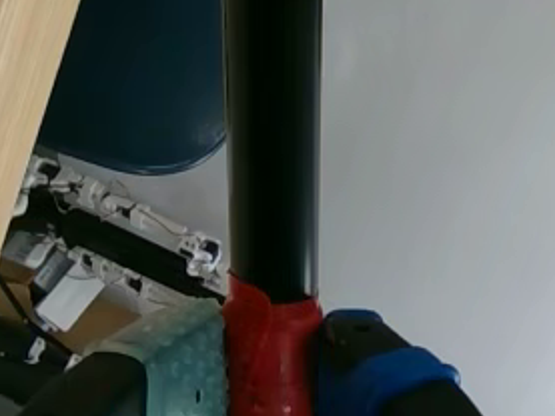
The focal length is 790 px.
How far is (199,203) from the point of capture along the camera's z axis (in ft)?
6.114

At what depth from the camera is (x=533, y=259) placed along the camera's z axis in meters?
1.579

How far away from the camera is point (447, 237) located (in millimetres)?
1622

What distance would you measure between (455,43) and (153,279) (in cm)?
103.7

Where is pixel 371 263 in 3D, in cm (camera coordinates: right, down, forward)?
(20.9, 12.3, 173.1)

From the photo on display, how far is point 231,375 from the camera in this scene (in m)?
0.120

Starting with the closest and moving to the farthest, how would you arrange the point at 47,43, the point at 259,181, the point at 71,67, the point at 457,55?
the point at 259,181, the point at 47,43, the point at 71,67, the point at 457,55

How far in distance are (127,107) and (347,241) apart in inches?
45.88

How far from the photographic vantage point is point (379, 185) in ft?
5.272

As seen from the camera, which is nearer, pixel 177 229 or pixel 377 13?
pixel 377 13

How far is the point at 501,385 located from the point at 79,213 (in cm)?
114.7

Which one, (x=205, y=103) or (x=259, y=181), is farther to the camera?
(x=205, y=103)

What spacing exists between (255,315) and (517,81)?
1356 millimetres

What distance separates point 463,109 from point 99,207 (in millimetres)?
989

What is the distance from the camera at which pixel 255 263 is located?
115 millimetres

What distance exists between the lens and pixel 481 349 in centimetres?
176.9

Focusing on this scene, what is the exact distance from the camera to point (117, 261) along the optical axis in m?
2.088

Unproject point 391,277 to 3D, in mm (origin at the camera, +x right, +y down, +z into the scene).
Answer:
(255, 154, 1735)

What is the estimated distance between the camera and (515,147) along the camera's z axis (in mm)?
1454

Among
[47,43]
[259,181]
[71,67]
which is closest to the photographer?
[259,181]

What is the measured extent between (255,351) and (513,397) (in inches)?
72.95

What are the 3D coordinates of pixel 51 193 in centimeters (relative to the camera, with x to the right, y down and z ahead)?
(-56.5, -3.3, 204.5)

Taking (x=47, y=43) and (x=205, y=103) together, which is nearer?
(x=47, y=43)
